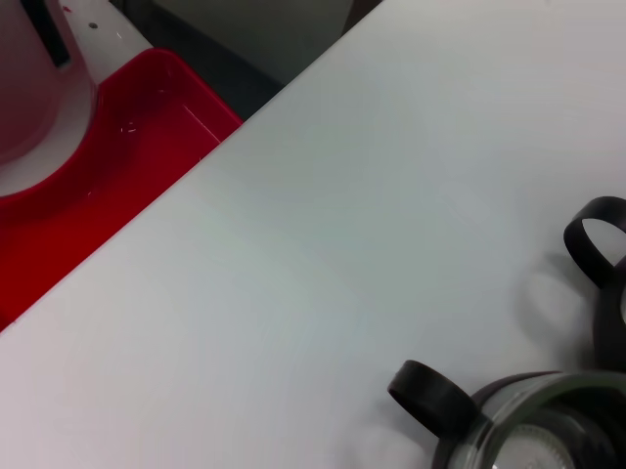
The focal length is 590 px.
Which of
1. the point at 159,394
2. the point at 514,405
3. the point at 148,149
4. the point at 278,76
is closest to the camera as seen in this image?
the point at 514,405

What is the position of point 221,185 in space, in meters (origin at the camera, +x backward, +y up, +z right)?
(-0.210, 0.019, -0.034)

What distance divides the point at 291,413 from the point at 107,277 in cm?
7.5

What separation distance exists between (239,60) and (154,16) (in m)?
0.18

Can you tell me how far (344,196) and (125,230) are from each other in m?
0.08

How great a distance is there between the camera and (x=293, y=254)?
20.7 centimetres

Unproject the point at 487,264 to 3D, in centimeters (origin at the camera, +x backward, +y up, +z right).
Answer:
(-21.5, -1.0, 6.1)

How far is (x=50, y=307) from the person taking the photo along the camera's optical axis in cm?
19.2

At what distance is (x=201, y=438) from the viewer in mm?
189

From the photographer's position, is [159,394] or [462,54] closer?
[159,394]

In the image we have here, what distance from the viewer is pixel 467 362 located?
20.6 cm

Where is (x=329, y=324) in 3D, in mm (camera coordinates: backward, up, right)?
(-203, -30, 3)

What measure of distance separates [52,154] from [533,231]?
2.020ft

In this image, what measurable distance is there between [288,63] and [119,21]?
248 mm

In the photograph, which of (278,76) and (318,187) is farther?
(278,76)

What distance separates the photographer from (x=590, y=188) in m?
0.23

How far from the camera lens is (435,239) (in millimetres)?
215

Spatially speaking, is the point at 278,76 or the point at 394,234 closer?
the point at 394,234

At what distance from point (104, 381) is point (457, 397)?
109mm

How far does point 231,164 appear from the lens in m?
0.21

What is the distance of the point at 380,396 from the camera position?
19.9 cm

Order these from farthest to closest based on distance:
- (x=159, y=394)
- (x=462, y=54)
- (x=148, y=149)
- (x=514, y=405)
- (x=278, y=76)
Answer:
1. (x=278, y=76)
2. (x=148, y=149)
3. (x=462, y=54)
4. (x=159, y=394)
5. (x=514, y=405)

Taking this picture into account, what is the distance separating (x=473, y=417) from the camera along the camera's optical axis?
16.7cm
